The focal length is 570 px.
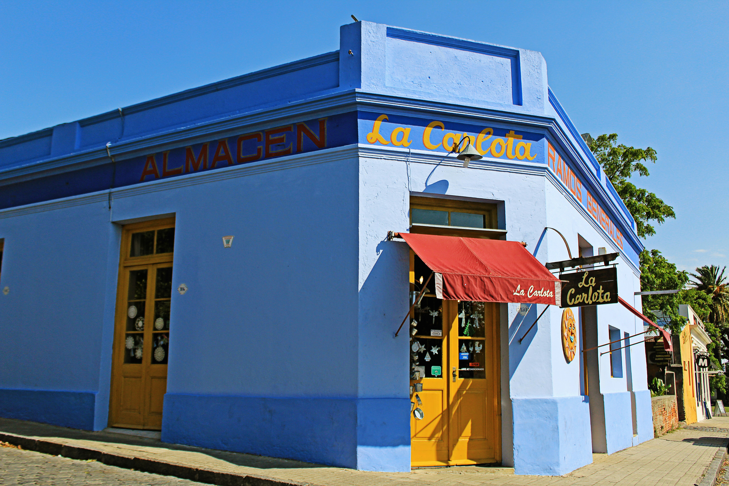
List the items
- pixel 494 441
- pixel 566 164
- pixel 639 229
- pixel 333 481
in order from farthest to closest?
pixel 639 229, pixel 566 164, pixel 494 441, pixel 333 481

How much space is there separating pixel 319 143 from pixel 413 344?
2.93 metres

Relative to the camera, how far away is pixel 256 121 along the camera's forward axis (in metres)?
8.02

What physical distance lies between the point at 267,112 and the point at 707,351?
36.5m

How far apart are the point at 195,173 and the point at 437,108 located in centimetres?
365

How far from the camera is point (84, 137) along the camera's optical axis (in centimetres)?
996

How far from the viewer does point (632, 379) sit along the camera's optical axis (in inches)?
519

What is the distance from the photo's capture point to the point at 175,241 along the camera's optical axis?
27.9 feet

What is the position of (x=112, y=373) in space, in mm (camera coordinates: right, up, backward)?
(-3881, -2009, -8805)

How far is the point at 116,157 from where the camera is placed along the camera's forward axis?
30.5 feet

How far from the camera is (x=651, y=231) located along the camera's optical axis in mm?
23250

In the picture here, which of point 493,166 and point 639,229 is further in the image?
point 639,229

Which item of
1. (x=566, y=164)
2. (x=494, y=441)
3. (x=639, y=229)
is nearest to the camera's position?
(x=494, y=441)

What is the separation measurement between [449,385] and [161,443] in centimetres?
398

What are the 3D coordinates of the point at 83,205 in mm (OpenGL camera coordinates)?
(-4663, 619, -9492)

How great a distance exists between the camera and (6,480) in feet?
19.1

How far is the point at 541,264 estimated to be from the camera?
7445mm

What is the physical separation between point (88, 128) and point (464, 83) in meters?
6.50

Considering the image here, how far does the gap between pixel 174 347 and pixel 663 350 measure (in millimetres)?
14820

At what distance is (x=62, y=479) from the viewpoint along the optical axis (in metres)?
5.97

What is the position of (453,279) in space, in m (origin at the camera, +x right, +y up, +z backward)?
(1.00, -0.41, -6.44)

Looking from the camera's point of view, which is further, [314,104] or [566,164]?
[566,164]

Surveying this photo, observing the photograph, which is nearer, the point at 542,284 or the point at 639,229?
the point at 542,284
